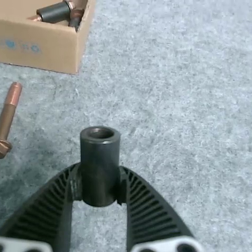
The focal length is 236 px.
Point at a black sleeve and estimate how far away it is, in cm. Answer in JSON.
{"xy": [99, 157], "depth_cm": 11.2}
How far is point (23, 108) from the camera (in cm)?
21.0
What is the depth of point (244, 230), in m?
0.17
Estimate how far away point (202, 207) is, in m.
0.18
